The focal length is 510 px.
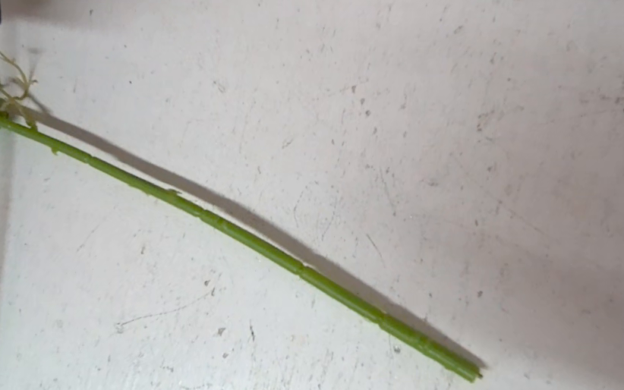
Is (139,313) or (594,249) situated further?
(139,313)

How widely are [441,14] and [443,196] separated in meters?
0.07

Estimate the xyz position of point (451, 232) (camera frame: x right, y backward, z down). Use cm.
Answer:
(5.0, -18.5, 1.3)

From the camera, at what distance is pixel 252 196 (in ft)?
0.72

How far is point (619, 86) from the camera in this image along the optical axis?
0.557ft

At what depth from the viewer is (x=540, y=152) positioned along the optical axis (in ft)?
0.58

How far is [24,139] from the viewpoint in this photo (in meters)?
0.28

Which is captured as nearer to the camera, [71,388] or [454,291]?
[454,291]

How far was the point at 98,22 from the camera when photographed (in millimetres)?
267

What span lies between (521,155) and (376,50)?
6.8 centimetres

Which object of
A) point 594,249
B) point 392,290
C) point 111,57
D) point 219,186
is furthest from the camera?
point 111,57

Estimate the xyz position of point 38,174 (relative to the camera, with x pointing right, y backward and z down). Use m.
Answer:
(-0.146, -0.270, -0.010)

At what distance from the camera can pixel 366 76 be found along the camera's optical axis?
0.671ft

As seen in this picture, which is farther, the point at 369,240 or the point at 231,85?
the point at 231,85

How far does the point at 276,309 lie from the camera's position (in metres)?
0.21

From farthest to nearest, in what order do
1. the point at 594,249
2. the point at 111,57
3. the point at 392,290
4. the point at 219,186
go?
the point at 111,57
the point at 219,186
the point at 392,290
the point at 594,249

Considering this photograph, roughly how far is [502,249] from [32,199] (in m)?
0.23

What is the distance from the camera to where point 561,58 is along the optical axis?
17.8 centimetres

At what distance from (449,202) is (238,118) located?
0.10 meters

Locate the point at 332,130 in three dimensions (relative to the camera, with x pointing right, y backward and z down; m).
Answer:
(0.008, -0.208, -0.024)

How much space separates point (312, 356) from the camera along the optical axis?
19.9 cm

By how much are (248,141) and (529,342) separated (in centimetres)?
13.2

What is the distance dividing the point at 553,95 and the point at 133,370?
0.669 feet
